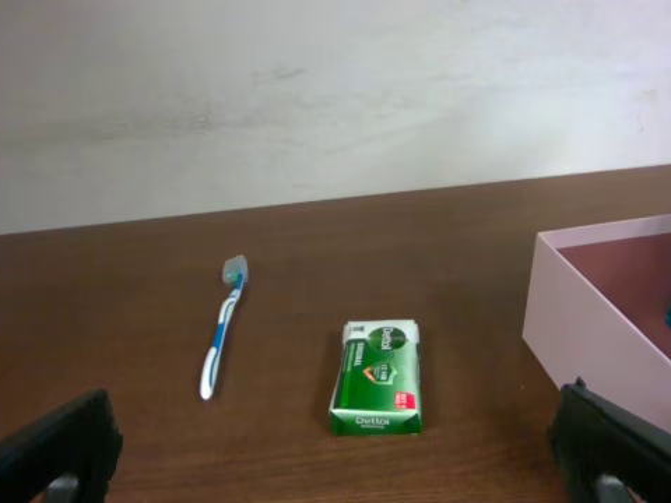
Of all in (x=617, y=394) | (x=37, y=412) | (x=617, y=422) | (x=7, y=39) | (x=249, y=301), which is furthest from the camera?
(x=7, y=39)

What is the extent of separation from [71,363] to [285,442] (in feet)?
0.694

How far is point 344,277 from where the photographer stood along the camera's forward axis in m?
0.454

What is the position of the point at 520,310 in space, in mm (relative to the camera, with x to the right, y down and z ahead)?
(156, 50, 380)

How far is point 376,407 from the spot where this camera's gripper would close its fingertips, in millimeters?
192

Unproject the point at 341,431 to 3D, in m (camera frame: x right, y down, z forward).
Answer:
(0.004, 0.113, 0.286)

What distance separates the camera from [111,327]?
41.9 cm

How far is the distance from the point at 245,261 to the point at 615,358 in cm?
34.6

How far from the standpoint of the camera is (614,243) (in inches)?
12.15

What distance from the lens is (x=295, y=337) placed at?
382 mm

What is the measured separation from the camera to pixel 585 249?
30.8cm

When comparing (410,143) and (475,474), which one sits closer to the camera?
(475,474)

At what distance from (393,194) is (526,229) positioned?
0.185m

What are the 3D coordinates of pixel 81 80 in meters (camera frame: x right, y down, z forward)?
(-0.306, -0.207, 0.545)

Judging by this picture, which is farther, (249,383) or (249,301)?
(249,301)

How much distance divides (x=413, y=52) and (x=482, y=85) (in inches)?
3.83

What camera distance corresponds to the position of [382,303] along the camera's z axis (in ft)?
1.338

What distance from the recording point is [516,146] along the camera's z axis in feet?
1.950

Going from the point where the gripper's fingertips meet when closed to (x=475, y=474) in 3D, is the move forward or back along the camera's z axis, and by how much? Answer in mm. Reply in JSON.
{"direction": "forward", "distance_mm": 162}

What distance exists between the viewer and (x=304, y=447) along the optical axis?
285mm

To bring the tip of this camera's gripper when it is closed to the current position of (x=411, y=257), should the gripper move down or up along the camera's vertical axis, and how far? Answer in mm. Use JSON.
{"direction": "up", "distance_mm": 27}

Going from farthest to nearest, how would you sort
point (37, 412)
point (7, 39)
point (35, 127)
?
point (35, 127) > point (7, 39) > point (37, 412)

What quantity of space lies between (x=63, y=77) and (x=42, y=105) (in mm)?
48

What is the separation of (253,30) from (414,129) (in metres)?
0.227

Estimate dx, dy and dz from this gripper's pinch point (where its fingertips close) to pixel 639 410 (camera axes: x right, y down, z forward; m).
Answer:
(0.151, 0.045, 0.126)

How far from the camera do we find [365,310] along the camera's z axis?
1.320 feet

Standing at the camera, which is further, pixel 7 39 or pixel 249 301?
pixel 7 39
